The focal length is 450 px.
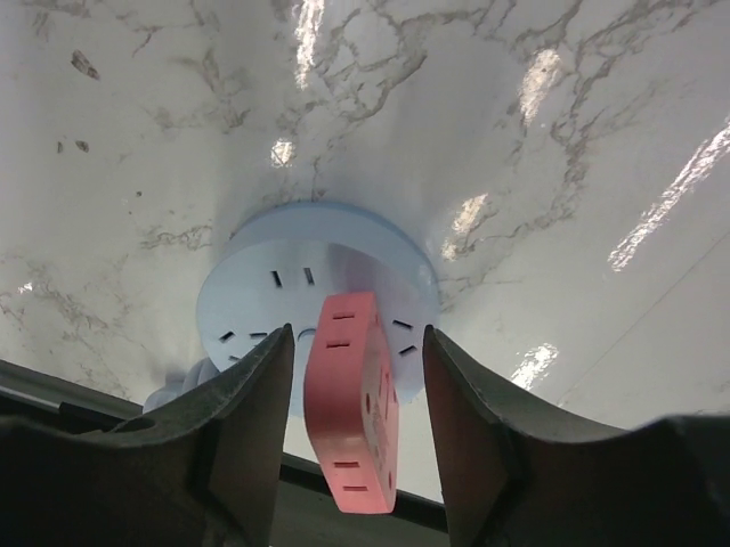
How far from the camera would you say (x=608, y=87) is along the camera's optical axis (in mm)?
136

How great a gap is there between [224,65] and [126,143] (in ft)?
0.184

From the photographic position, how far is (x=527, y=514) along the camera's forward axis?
0.060 m

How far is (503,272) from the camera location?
0.603 feet

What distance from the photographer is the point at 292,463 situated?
309mm

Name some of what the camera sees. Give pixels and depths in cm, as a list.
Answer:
- round pale-blue socket hub (262, 302): 17.3 cm
- pink plug (354, 399): 11.9 cm

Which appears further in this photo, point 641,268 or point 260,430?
point 641,268

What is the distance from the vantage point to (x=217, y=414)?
80 millimetres

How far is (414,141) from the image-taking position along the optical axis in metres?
0.157

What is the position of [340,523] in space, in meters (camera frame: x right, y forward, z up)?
(-0.018, 0.346, -0.194)

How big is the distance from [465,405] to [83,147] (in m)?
0.181

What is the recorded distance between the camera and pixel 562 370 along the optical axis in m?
0.212

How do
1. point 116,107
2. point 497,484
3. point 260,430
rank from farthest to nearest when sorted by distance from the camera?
point 116,107 > point 260,430 > point 497,484

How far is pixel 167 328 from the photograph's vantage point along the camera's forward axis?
0.795ft

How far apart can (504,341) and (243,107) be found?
14.9 centimetres

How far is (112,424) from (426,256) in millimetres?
271

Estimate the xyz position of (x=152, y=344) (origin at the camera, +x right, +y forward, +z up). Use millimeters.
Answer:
(-120, 253, -40)

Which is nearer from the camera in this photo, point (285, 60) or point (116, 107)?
point (285, 60)
